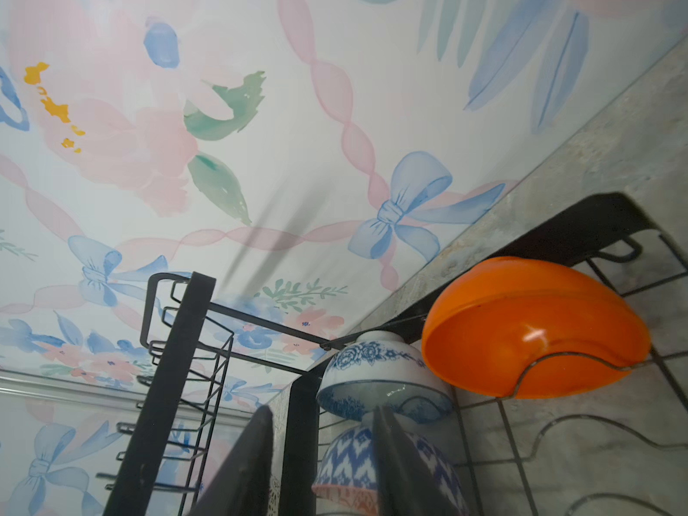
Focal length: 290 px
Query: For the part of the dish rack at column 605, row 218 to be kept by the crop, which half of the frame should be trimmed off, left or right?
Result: left
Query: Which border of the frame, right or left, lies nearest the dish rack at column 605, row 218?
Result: right
